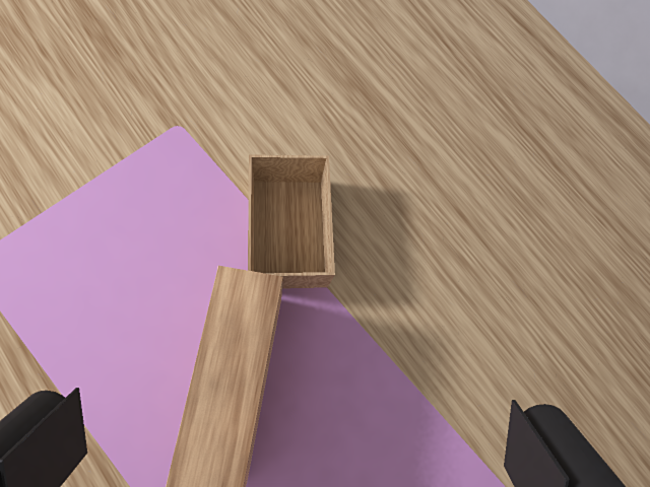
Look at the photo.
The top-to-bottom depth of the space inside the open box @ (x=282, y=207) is 0.067 metres.
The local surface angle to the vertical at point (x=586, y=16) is 0°.
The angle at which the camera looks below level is 72°.
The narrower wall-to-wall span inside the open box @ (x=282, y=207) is 0.086 metres.
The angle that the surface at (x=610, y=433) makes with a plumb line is 90°.
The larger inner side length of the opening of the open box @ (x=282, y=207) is 0.135 metres.
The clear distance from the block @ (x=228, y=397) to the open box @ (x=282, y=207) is 0.005 metres.
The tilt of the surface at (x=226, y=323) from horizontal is 0°.
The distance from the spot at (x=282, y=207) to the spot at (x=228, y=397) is 0.255 metres.
